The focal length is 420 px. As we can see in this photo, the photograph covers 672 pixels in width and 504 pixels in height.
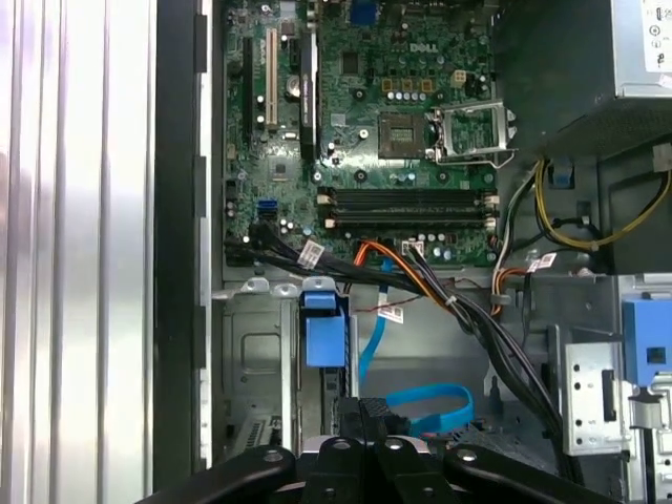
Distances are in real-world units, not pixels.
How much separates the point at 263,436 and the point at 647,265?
33.9 centimetres

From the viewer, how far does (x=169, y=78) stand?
0.684ft

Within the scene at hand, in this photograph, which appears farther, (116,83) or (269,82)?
(116,83)

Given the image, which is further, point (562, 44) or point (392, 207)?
point (392, 207)

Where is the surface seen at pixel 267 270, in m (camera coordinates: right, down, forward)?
(-0.058, 0.012, 0.367)

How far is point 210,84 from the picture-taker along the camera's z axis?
0.713 feet

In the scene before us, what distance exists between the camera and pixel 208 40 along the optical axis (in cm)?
21.7

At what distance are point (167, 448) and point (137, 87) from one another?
0.327 metres

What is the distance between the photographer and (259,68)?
37.0 cm

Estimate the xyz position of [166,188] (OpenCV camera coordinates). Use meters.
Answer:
(-0.083, -0.034, 0.206)

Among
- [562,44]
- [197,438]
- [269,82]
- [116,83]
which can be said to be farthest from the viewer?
[116,83]

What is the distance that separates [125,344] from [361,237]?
0.231 meters

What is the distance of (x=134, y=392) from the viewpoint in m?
0.368

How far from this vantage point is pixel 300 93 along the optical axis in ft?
0.992

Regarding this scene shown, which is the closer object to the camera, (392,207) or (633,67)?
(633,67)

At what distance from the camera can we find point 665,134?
1.009 feet

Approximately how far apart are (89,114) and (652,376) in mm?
469

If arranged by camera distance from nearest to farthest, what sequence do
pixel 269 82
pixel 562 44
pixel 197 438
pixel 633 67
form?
pixel 197 438, pixel 633 67, pixel 562 44, pixel 269 82

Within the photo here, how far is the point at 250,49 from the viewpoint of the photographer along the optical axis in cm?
36.6

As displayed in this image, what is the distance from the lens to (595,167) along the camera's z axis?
1.306 ft

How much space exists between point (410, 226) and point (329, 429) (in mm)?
197

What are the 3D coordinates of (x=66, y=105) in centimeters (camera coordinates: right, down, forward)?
(-24.5, -13.9, 37.9)

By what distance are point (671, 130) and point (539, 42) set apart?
11.5 cm
